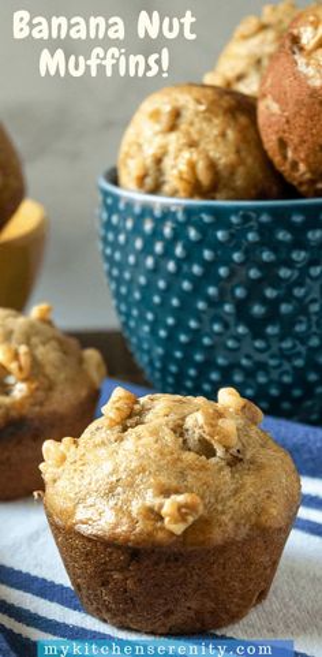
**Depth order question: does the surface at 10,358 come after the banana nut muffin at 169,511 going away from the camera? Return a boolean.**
true

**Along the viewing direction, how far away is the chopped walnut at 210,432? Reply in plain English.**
Roughly 46.6 cm from the viewpoint.

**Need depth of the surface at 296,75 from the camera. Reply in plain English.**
Roughly 54.4 cm from the viewpoint.

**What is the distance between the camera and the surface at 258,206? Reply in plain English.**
56.9 cm from the camera.

